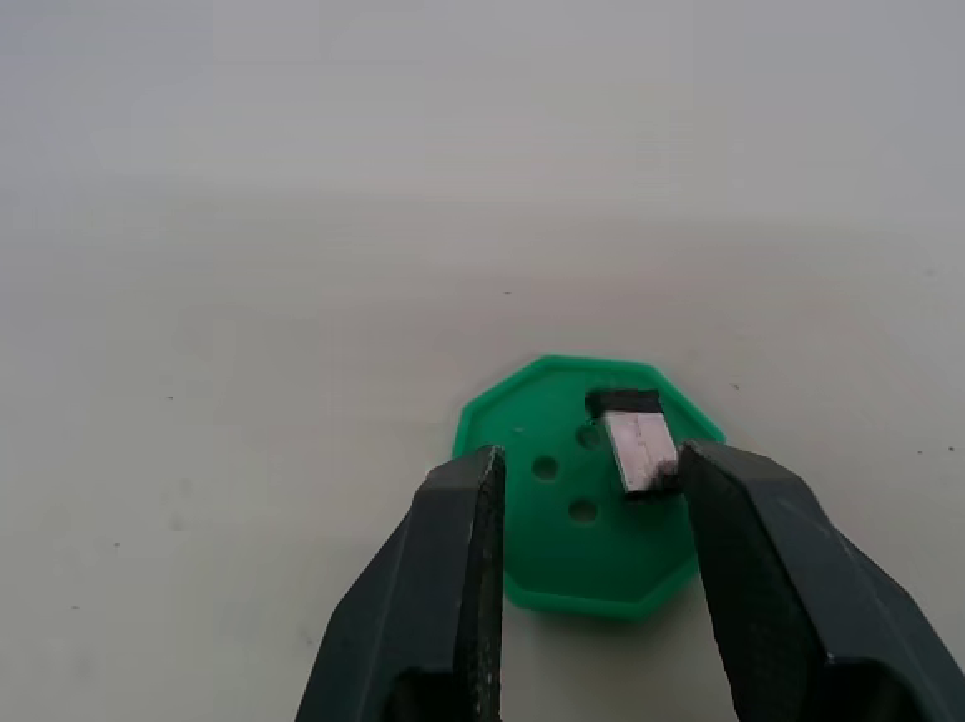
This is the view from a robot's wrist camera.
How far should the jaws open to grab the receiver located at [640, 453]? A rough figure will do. Something like 1cm.
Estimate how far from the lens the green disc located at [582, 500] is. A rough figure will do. Somewhere near 11cm.
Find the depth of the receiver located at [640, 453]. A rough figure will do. 10cm, roughly.
